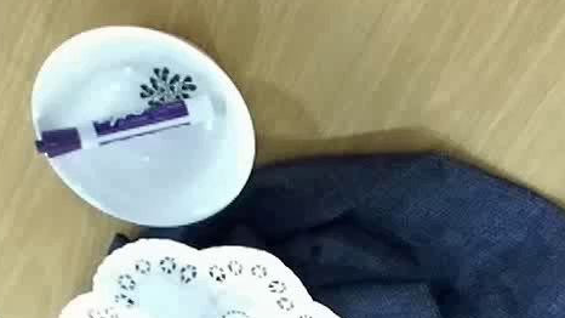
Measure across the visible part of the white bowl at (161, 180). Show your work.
Real size ≈ 14.9 cm
Edge pixels: (42, 67), (243, 182)
Size in the image = √((243 - 42)² + (182 - 67)²) = 232 px
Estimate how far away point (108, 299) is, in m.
0.645
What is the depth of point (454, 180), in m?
0.646
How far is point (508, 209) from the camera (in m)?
0.660
